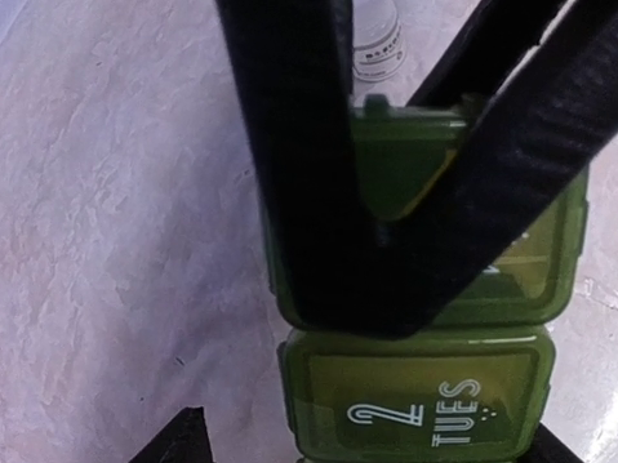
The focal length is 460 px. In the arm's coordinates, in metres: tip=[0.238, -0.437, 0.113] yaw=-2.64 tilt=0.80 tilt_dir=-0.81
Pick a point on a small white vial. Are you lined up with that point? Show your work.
Small white vial: at (378, 41)
Where the gripper would land if lowered vertically: (350, 430)
Gap right in the picture ~ -0.001 m
Gap up in the picture ~ 0.154 m
Picture right, in the arm's axes = (cos(yaw), sin(yaw)) = (cos(-2.64), sin(-2.64)) = (-0.877, -0.481)
Picture up, in the arm's axes = (-sin(yaw), cos(yaw)) = (0.481, -0.877)
Move = gap right * picture right + gap up * picture up = -0.001 * (-0.877, -0.481) + 0.154 * (0.481, -0.877) = (0.075, -0.135) m
Goal = tip + move = (0.238, -0.437) + (0.075, -0.135) = (0.313, -0.572) m
Length of the move = sqrt(0.075**2 + (-0.135)**2) = 0.154 m
Lined up (within 0.02 m)? 0.154 >= 0.02, so no
